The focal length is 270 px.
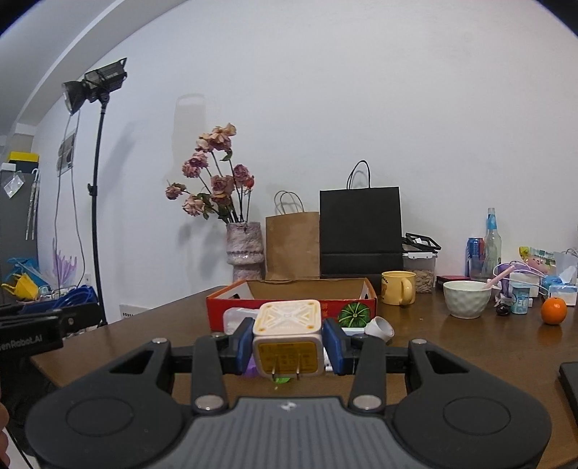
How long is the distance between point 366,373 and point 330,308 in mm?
413

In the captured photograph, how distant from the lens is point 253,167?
99.9 centimetres

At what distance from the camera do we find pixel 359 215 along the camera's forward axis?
0.79 metres

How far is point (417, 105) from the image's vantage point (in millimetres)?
774

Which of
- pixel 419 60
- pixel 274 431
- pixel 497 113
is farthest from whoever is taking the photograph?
pixel 419 60

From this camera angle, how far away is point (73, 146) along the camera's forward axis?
1.44 metres

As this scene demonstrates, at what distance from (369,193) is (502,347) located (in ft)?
1.89

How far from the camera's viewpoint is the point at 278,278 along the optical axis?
3.061 feet

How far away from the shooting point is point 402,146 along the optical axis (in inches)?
32.15

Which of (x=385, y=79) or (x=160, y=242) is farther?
(x=160, y=242)

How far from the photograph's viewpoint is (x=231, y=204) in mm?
878

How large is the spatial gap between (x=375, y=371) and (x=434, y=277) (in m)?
0.89

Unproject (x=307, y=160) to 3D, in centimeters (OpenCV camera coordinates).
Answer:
(6.3, -36.2, 93.0)

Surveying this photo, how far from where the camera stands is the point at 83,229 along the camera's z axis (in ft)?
4.71

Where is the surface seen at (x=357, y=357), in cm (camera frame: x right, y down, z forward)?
(2.5, 3.6, 9.2)

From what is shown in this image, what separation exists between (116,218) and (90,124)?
2.907 feet

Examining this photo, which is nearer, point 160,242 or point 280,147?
point 280,147

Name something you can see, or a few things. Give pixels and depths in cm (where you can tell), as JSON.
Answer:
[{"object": "small white cap", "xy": [379, 327], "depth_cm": 42.8}, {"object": "yellow mug", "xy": [397, 292], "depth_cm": 63.9}, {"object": "red cardboard box", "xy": [218, 311]}, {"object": "cream plug adapter", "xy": [287, 341], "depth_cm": 12.3}]
